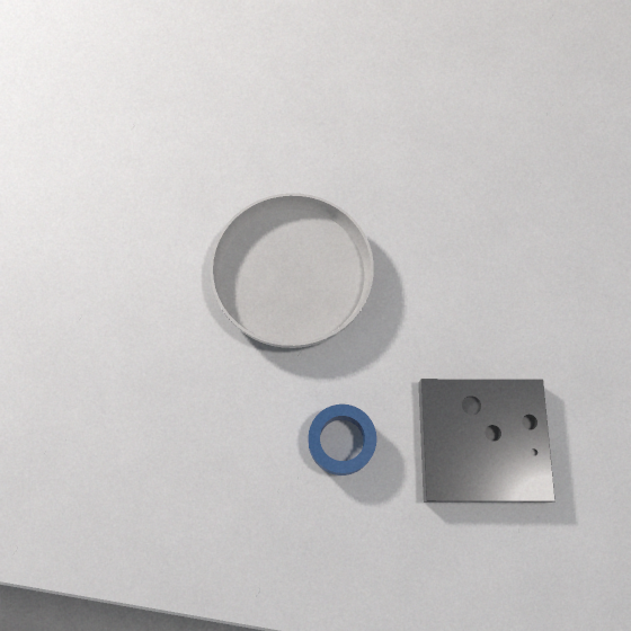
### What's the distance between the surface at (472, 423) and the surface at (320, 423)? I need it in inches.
4.3

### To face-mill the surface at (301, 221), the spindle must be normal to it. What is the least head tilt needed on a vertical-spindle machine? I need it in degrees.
0

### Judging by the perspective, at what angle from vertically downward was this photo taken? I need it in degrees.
18

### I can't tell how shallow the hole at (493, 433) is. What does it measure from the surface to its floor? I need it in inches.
0.4

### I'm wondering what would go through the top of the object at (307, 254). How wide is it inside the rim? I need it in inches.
4.7

